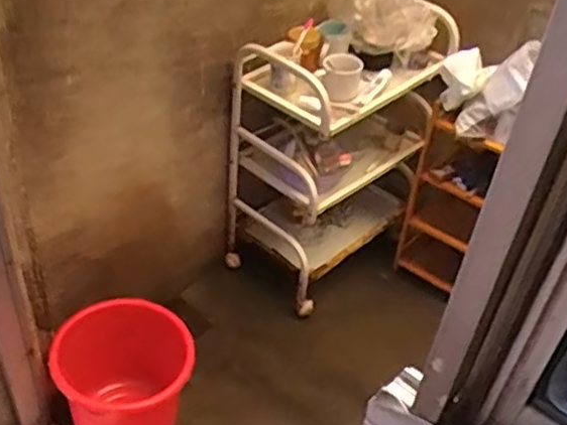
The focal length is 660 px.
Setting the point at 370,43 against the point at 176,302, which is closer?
the point at 370,43

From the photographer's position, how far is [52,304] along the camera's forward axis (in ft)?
5.574

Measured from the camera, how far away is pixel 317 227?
87.50 inches

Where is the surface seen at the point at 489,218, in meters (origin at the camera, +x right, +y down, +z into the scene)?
(0.128, 0.004, 0.430)

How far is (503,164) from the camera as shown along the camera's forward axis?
40.9cm

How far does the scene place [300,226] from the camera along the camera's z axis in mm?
2217

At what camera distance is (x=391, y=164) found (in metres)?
2.009

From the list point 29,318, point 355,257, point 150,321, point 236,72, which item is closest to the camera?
point 29,318

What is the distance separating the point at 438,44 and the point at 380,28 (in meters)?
0.199

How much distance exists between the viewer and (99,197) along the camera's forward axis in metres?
1.616

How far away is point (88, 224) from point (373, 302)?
95.2 cm

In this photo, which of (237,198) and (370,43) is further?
(237,198)

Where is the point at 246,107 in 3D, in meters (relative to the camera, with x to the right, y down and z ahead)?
(-0.105, -0.293, 1.851)

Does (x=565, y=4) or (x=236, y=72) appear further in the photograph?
(x=236, y=72)

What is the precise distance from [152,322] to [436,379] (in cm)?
113.9

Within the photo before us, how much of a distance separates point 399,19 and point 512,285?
1403mm

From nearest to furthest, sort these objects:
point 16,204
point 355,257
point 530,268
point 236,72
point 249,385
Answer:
point 530,268
point 16,204
point 236,72
point 249,385
point 355,257

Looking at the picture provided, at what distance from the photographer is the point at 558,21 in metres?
0.351

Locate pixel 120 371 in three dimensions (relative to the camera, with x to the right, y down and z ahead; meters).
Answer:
(-0.412, 0.402, 1.625)

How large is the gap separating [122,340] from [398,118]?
106.6cm

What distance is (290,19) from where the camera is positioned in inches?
72.88

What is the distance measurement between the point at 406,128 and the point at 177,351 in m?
0.978

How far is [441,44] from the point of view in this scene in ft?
6.210
